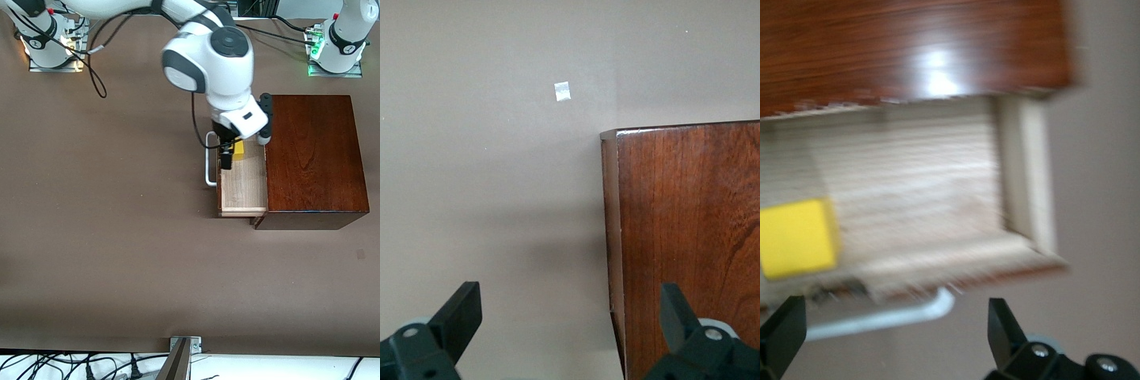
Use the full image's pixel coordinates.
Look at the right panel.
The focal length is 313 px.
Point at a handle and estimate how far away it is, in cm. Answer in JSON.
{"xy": [886, 317], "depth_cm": 34.9}
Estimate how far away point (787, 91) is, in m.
0.180
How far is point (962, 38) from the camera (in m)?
0.190
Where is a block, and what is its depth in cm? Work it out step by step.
Position in the image: (794, 237)
Endpoints: (790, 203), (804, 274)
Span in pixels = √((804 − 790)² + (274 − 203)²) = 72 px
True span ≈ 4.9 cm
Distance = focal length × true span / span in pixels = 313 × 4.9 / 72 = 21.3 cm
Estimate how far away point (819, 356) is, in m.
0.381
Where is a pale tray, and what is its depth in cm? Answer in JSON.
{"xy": [927, 192], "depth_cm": 28.1}
